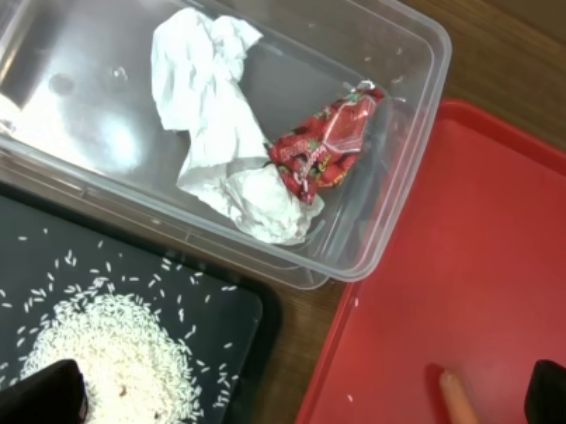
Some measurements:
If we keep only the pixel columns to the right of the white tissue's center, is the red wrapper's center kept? yes
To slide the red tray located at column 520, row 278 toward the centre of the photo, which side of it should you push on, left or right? right
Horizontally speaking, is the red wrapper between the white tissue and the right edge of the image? yes
